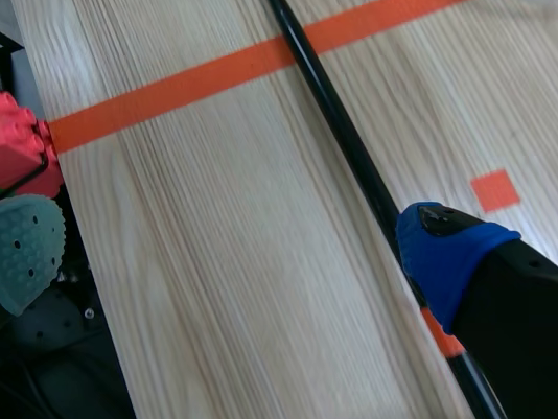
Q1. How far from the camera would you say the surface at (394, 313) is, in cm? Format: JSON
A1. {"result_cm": 19.9}

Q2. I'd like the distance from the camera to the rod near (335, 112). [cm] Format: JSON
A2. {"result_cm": 20.8}

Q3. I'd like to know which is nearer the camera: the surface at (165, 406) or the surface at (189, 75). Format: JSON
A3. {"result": "surface at (165, 406)"}

